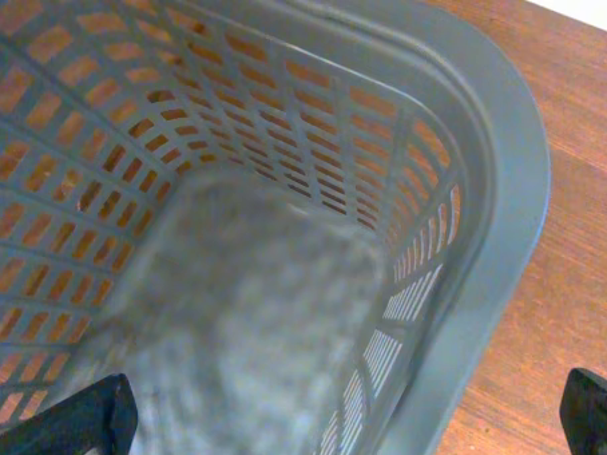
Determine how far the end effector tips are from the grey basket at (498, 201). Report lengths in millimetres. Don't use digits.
eighty-one millimetres
